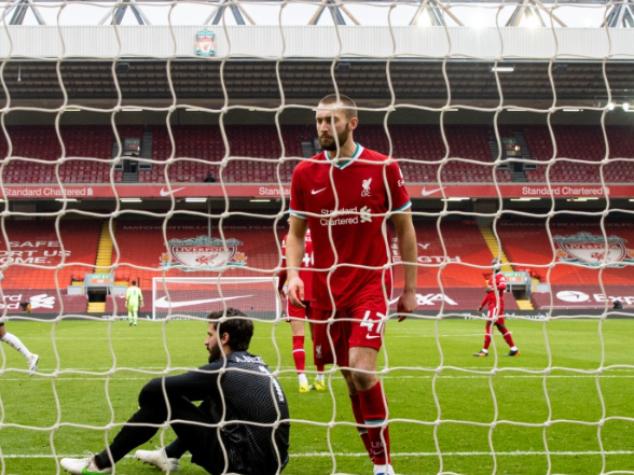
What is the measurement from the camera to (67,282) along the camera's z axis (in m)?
27.1

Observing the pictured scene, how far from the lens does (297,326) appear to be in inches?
315

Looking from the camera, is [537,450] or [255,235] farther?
[255,235]

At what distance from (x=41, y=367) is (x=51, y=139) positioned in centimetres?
2129

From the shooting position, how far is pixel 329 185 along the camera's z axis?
406 cm

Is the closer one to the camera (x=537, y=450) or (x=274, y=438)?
(x=274, y=438)

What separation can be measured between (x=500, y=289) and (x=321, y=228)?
7225 millimetres

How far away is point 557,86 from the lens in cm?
2765

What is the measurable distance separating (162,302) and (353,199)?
2162 centimetres

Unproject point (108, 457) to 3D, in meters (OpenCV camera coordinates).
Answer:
(-1.13, 1.20, 3.91)

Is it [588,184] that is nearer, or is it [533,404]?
[533,404]

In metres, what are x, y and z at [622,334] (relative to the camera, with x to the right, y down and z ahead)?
(6.96, 2.23, 17.57)

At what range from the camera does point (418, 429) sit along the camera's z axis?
231 inches

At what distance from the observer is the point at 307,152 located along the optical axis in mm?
29598

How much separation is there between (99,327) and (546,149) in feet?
65.4

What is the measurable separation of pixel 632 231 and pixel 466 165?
7.90 m

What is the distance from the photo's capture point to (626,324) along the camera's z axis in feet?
73.5

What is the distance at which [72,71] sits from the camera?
74.7ft

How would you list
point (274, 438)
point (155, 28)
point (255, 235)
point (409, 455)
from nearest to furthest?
point (274, 438)
point (409, 455)
point (155, 28)
point (255, 235)

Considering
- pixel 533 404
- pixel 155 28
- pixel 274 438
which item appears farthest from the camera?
pixel 155 28

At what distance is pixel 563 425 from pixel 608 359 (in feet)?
21.6

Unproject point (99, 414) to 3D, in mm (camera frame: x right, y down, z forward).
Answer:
(-1921, 1566, 6371)

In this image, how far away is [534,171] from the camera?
31.4 meters
